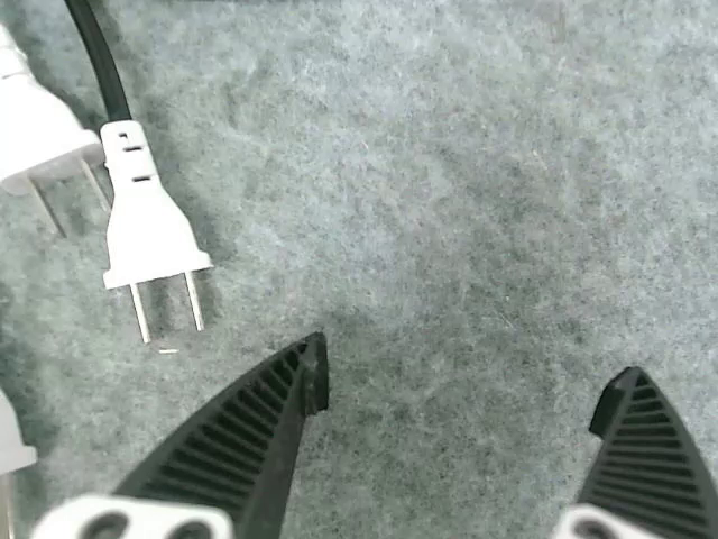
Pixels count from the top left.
viewer distance to the point at x=627, y=74: 17.7 centimetres
viewer distance to the point at x=405, y=391: 14.4 centimetres
viewer distance to the point at x=595, y=133: 17.0 centimetres
viewer distance to the point at x=634, y=314: 16.3 centimetres
viewer distance to the point at x=318, y=466: 13.6 centimetres
